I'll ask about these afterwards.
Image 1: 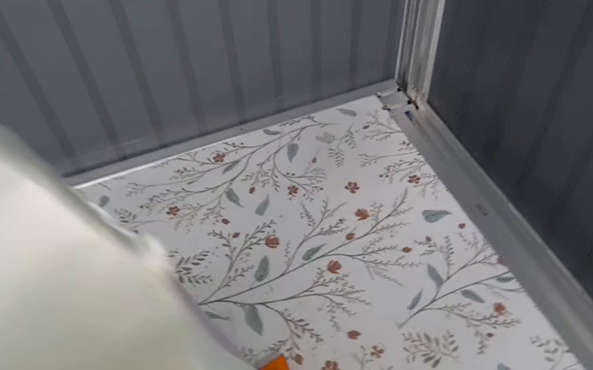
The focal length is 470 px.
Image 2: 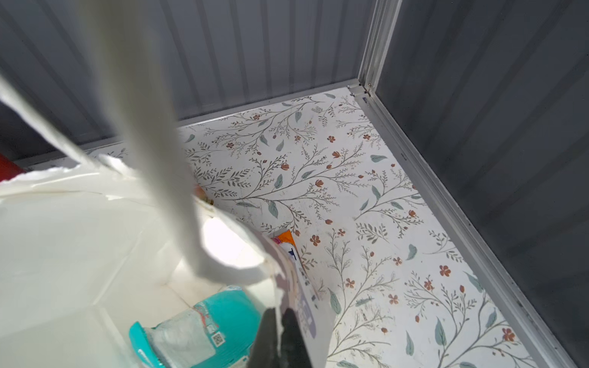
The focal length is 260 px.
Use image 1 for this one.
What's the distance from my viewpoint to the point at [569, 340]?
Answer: around 42.7 cm
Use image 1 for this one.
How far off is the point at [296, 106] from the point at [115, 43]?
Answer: around 25.7 cm
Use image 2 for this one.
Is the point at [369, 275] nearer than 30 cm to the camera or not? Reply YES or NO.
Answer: NO
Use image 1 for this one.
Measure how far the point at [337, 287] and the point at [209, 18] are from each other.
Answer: around 32.4 cm
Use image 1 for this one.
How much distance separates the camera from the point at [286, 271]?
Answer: around 48.4 cm
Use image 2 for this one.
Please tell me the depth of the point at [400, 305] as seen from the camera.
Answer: around 37.8 cm
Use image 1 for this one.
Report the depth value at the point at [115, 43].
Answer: around 53.3 cm
